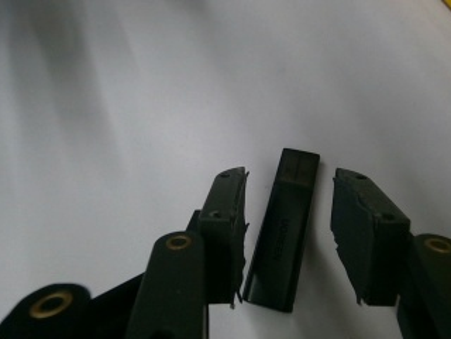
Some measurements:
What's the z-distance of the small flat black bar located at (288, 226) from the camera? 4.0 inches
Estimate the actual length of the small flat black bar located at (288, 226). 2.2 inches
